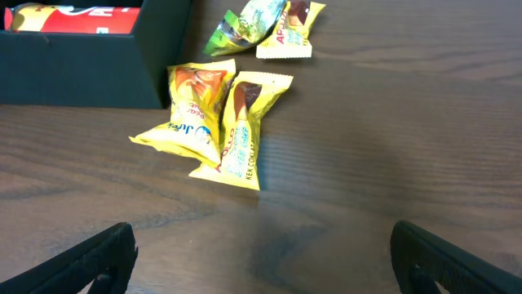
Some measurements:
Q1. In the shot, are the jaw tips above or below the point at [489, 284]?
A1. above

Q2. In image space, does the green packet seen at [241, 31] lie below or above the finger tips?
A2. above

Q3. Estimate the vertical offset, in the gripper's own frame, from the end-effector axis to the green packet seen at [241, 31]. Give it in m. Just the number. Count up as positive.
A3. 0.066

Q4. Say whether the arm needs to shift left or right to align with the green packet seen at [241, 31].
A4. left

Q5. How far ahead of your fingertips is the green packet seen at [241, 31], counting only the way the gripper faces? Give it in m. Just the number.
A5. 0.209

